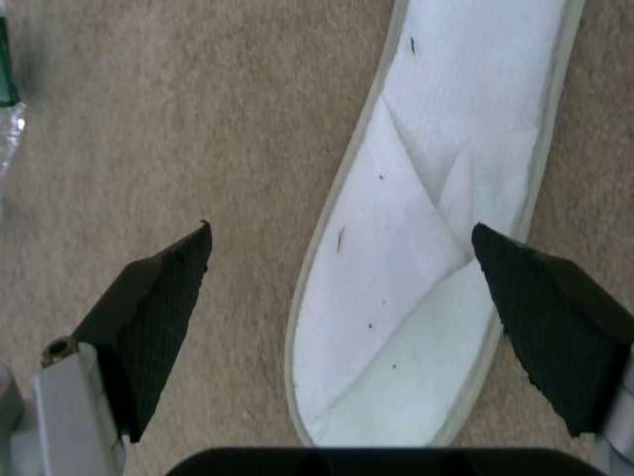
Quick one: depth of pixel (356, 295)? Roughly 17.6 centimetres
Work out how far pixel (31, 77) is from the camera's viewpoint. Roughly 28.1 centimetres
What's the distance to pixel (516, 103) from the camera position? Roughly 15.4 centimetres
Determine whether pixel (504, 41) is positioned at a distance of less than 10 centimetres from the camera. Nope
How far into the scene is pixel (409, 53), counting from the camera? Roughly 16.8 centimetres
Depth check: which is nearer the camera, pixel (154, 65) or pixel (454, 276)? Pixel (454, 276)
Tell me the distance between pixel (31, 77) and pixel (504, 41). Roughly 36.9 centimetres
